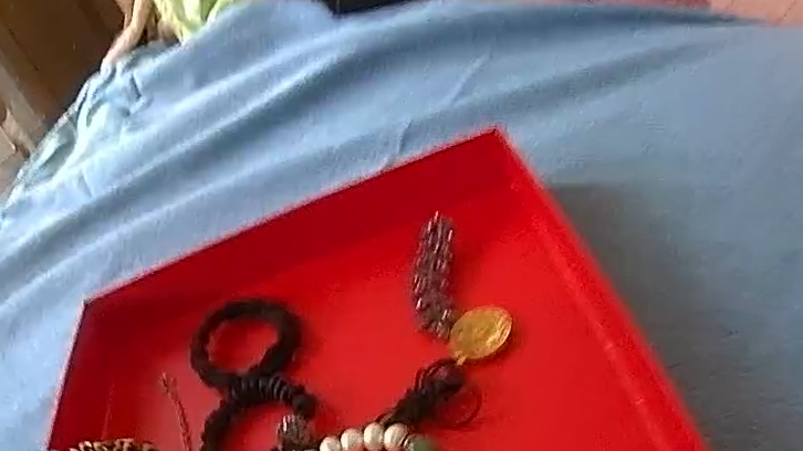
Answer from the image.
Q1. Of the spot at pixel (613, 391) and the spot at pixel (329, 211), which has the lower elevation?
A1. The spot at pixel (613, 391).

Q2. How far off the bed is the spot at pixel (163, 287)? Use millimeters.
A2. Around 19 mm.

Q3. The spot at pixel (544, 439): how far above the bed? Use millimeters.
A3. Around 0 mm.

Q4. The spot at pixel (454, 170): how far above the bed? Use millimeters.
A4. Around 18 mm.

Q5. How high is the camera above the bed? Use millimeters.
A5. Around 191 mm.

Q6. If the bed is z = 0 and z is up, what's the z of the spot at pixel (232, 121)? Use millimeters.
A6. Around 20 mm.

